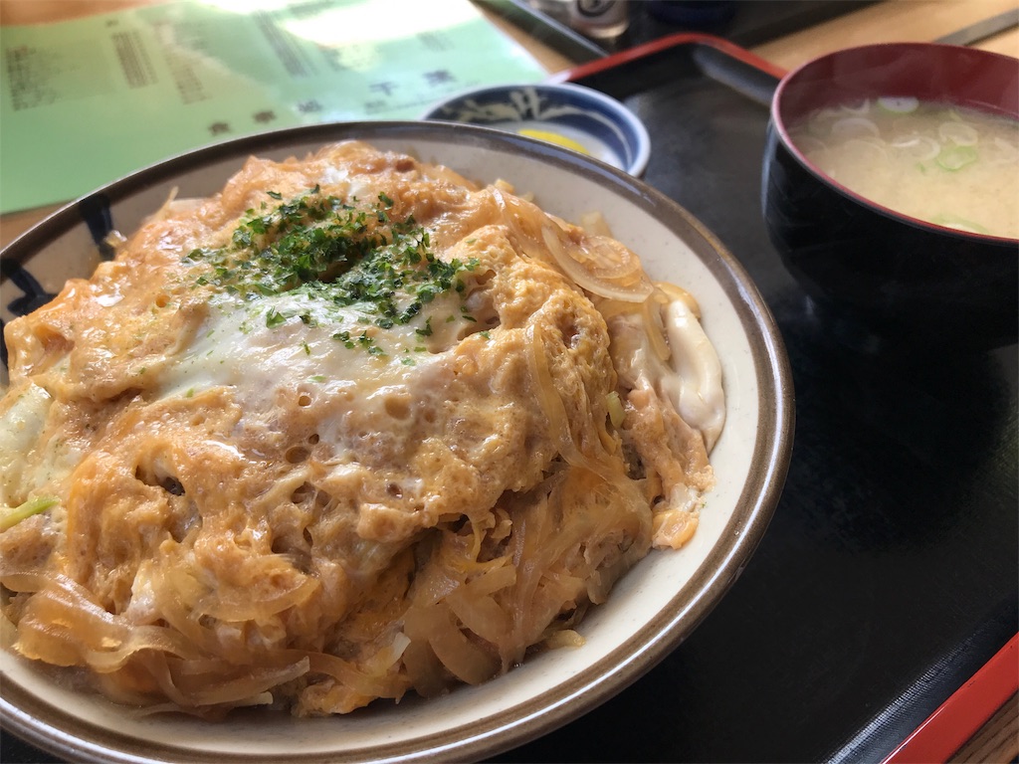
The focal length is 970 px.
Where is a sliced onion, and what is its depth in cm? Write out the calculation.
Position in the image: (599, 266)
Endpoints: (541, 232), (650, 292)
Size in pixels = √((650 − 541)² + (292 − 232)²) = 124 px
Real size ≈ 3.1 cm
Distance from the camera = focal length × real size / size in pixels = 970 × 3.1 / 124 = 24.2 cm
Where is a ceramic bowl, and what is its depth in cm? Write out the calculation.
Position in the image: (556, 119)
Endpoints: (430, 107), (650, 139)
Size in pixels = √((650 − 430)² + (139 − 107)²) = 222 px
Real size ≈ 8.5 cm
Distance from the camera = focal length × real size / size in pixels = 970 × 8.5 / 222 = 37.1 cm
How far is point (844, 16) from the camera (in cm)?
45.0
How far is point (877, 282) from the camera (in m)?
0.253
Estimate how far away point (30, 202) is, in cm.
34.2
